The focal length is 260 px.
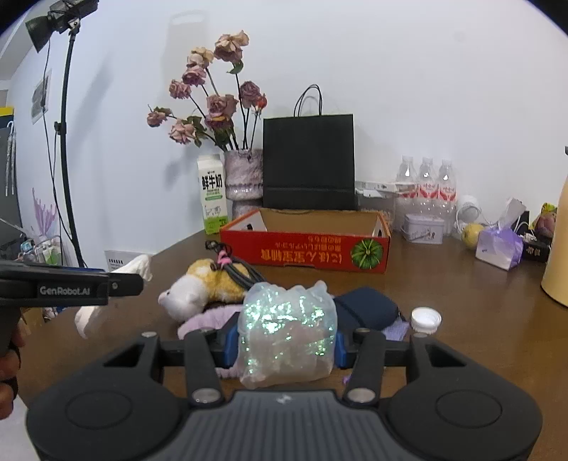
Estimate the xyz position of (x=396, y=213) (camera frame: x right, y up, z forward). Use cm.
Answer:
(31.3, 12.0, 69.2)

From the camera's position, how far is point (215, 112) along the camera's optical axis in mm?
583

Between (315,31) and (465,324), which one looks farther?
(315,31)

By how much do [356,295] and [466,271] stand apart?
1.022 ft

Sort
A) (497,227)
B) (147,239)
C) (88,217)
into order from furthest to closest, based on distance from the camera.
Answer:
(88,217) → (147,239) → (497,227)

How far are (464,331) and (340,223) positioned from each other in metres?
0.442

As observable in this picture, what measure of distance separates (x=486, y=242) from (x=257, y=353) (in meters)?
0.600

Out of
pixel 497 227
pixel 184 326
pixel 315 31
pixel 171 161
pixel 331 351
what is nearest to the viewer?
pixel 331 351

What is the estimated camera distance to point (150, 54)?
0.751 meters

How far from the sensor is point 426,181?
65.6 cm

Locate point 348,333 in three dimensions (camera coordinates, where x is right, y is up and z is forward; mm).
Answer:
(26, -32, 104)

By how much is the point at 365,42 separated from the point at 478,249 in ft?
2.198

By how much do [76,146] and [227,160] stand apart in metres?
1.084

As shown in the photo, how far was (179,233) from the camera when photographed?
1001mm

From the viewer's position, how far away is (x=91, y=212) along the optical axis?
44.72 inches

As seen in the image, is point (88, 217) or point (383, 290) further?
point (88, 217)

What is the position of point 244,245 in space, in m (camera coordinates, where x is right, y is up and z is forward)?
(-0.078, 0.020, 0.509)

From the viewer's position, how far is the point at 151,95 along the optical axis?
0.821 metres

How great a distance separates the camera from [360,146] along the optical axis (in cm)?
70.9

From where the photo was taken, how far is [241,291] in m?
0.362

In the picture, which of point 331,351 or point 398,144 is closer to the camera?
point 331,351

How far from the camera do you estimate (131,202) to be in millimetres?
1024

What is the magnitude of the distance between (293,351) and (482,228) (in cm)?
65.1
